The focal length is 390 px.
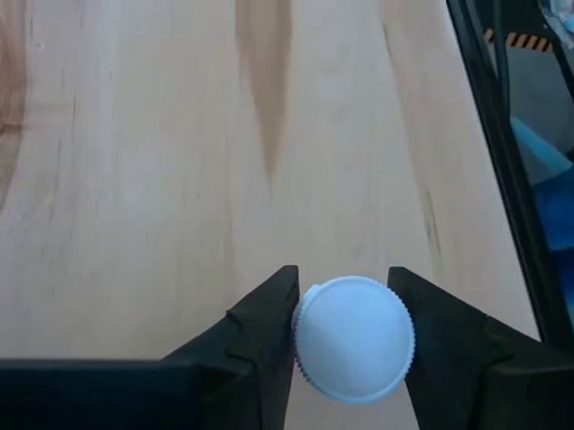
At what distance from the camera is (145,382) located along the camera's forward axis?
34 mm

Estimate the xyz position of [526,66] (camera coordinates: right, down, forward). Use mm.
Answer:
(1021, -635, 1571)

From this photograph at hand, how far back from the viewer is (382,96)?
201 mm

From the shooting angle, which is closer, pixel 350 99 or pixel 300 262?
pixel 300 262

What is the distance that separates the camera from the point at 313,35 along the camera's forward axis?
0.662 ft

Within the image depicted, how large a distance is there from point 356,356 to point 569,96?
78.94 inches

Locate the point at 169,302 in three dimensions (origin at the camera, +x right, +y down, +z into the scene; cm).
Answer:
(-4.2, 3.2, 14.3)

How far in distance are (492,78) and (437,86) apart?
4.0cm

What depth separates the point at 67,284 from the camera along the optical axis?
0.137m

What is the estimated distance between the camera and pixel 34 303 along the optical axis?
0.132 m

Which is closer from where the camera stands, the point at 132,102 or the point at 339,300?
the point at 339,300

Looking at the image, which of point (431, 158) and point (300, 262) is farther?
point (431, 158)

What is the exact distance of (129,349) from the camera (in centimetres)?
13.5

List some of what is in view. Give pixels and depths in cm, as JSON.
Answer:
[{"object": "medicine bottle", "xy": [355, 338], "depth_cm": 8.2}]

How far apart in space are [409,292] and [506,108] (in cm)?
18.5

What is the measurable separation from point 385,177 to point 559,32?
6.989ft

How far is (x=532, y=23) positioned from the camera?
167.9 centimetres

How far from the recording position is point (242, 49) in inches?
7.37
